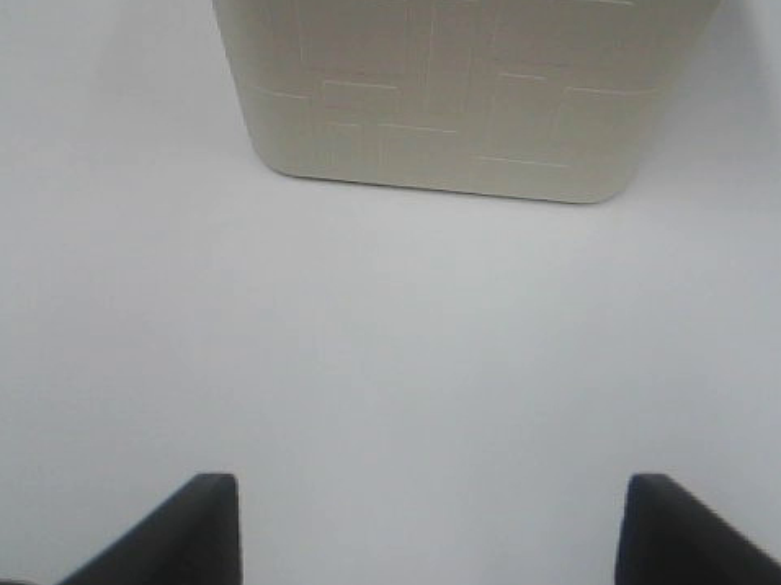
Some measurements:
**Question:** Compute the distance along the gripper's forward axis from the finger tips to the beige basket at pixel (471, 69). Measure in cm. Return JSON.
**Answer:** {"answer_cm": 29}

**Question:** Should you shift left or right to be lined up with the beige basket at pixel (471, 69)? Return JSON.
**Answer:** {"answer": "right"}

